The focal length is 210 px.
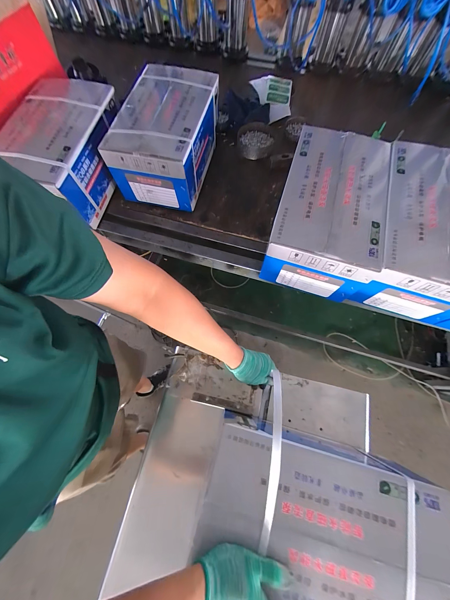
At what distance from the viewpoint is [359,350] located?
112.8 centimetres

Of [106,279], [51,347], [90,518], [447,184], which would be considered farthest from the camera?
[90,518]

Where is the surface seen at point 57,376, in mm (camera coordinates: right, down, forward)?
(-182, 84, 231)

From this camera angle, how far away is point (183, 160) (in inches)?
20.81

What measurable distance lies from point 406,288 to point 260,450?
44.3 centimetres

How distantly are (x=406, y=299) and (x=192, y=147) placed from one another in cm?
64.3

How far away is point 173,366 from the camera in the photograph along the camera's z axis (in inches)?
23.07

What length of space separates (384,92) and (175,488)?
1.630m

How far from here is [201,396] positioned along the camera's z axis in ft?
1.836

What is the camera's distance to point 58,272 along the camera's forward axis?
21.7cm

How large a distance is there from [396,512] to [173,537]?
57.8 centimetres

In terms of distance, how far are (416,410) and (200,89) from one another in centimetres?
173.2

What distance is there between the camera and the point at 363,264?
0.435 m

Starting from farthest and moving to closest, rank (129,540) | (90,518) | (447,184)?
(90,518), (129,540), (447,184)

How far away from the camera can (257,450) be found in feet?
1.220

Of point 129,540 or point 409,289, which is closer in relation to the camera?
point 409,289

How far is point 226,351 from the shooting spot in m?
0.431

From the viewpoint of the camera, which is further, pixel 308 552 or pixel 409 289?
pixel 409 289

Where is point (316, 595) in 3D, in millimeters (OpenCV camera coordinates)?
(134, 435, 311)

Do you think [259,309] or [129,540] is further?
[259,309]

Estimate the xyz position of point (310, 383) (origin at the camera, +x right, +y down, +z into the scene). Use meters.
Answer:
(0.227, 0.224, 0.570)

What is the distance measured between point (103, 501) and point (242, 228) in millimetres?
1387

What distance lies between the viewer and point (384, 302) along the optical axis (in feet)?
1.760
